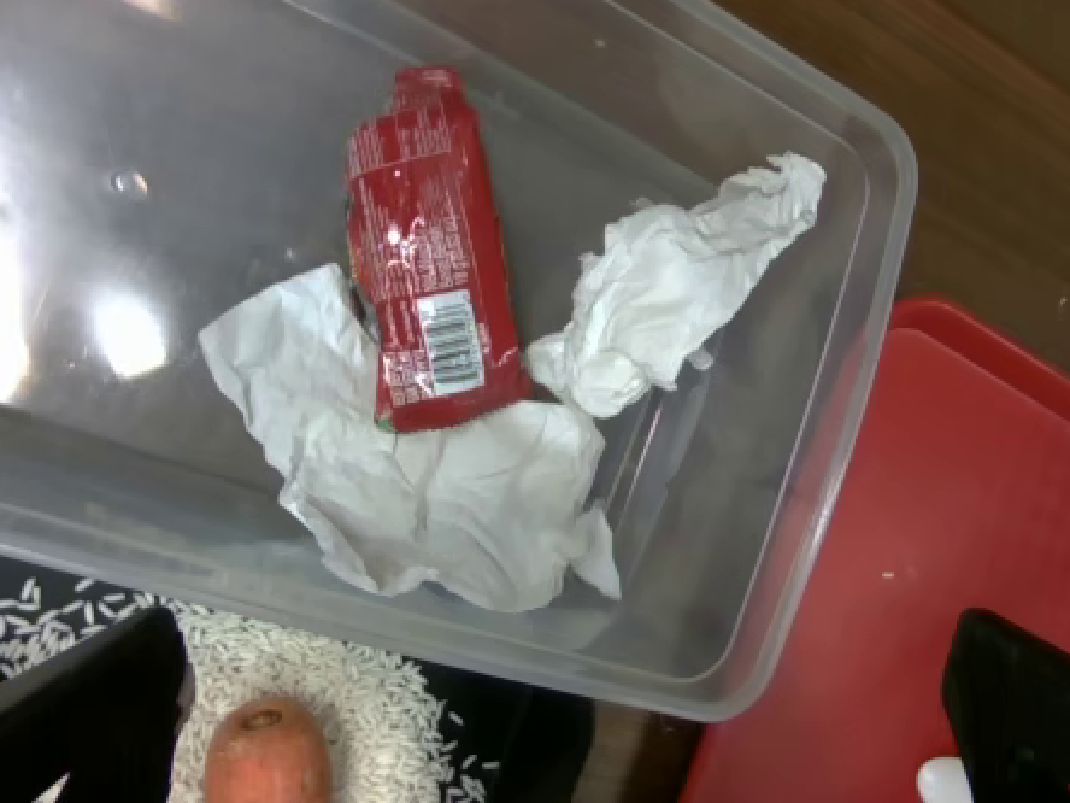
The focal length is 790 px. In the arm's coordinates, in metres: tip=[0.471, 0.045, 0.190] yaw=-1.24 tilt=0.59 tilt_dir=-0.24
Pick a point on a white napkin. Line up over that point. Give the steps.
White napkin: at (444, 505)
Going straight down, the gripper lands at: (392, 494)
Offset right in the image ≈ 0.018 m
Offset up in the image ≈ -0.005 m
Image right, in the arm's axes = (cos(yaw), sin(yaw)) = (cos(-1.24), sin(-1.24)) = (0.325, -0.946)
Image up, in the arm's axes = (-sin(yaw), cos(yaw)) = (0.946, 0.325)
Move = offset right × image right + offset up × image up = 0.018 × (0.325, -0.946) + (-0.005) × (0.946, 0.325) = (0.001, -0.019) m
Goal = tip + move = (0.471, 0.045) + (0.001, -0.019) = (0.472, 0.026) m
Distance to move = √(0.001² + (-0.019)²) = 0.019 m
Lined up before the move (within 0.02 m)? 0.019 < 0.02, so yes
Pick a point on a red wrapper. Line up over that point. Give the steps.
Red wrapper: at (422, 227)
Going straight down, the gripper lands at: (392, 494)
Offset right in the image ≈ 0.008 m
Offset up in the image ≈ 0.084 m
Image right, in the arm's axes = (cos(yaw), sin(yaw)) = (cos(-1.24), sin(-1.24)) = (0.325, -0.946)
Image up, in the arm's axes = (-sin(yaw), cos(yaw)) = (0.946, 0.325)
Move = offset right × image right + offset up × image up = 0.008 × (0.325, -0.946) + 0.084 × (0.946, 0.325) = (0.082, 0.020) m
Goal = tip + move = (0.471, 0.045) + (0.082, 0.020) = (0.553, 0.065) m
Distance to move = √(0.082² + 0.020²) = 0.084 m
Lined up before the move (within 0.02 m)? 0.084 ≥ 0.02, so no
